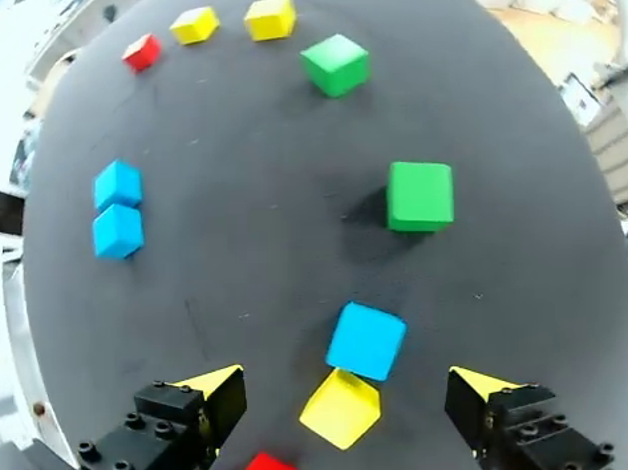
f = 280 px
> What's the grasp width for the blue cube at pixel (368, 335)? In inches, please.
About 1.2 in.
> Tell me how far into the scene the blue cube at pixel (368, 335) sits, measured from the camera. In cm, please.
About 12.6 cm.
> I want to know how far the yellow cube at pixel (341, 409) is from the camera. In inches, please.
About 4.9 in.
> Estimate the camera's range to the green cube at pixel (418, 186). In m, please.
About 0.127 m.
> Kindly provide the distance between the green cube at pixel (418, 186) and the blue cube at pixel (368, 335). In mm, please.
About 74 mm.
